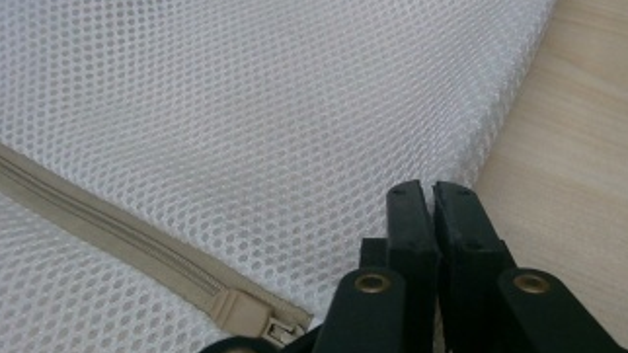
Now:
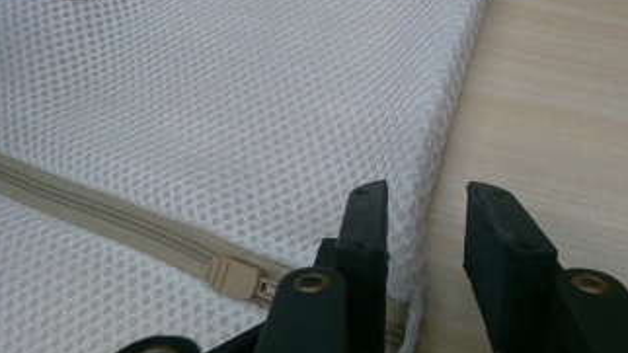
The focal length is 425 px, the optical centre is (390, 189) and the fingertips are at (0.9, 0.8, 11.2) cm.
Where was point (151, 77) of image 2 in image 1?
[179, 86]
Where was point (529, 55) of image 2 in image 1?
[566, 128]
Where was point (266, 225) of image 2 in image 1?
[283, 259]
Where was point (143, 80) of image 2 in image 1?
[171, 90]
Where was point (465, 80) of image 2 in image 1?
[500, 139]
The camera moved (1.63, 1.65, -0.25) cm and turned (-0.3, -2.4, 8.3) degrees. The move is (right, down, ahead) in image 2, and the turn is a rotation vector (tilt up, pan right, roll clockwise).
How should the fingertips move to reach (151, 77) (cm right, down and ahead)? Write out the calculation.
In image 1: (179, 86)
Lens distortion: small
Corrected for the turn = (179, 86) rotated by (0.3, 2.4, -8.3) degrees = (188, 115)
Disparity in y = 115 - 77 = 38 px
Pixels from centre = 115 - 189 = -74 px
Depth = (focal length * move down - pixels from centre * move ahead) / disparity = (425 * 1.65 - (-74) * (-0.25)) / 38 = (701.25 - 18.5) / 38 = 682.75 / 38 = 18.0 cm
Right of the camera: about -10.3 cm
Down from the camera: about -4.8 cm
Offset = (right, down, depth) - fingertips = (-10.3, -4.8, 18.0) - (0.9, 0.8, 11.2) = (-11.2, -5.6, 6.8) cm
Between the fingers? no
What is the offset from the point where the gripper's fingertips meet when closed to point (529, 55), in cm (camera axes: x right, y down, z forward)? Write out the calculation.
In image 1: (566, 128)
Lens distortion: small
Corrected for the turn = (566, 128) rotated by (0.3, 2.4, -8.3) degrees = (576, 98)
Disparity in x = 576 - 529 = 47 px
Pixels from centre = 576 - 390 = 186 px
Depth = (focal length * move right - pixels from centre * move ahead) / disparity = (425 * 1.63 - 186 * (-0.25)) / 47 = (692.75 - (-46.5)) / 47 = 739.25 / 47 = 15.7 cm
Right of the camera = (x - centre x) * depth / focal length = (529 - 390) * 15.7 / 425 = 5.1 cm
Down from the camera = (y - centre y) * depth / focal length = (55 - 189) * 15.7 / 425 = -5.0 cm
Offset = (right, down, depth) - fingertips = (5.1, -5.0, 15.7) - (0.9, 0.8, 11.2) = (4.2, -5.8, 4.5) cm
Between the fingers? no
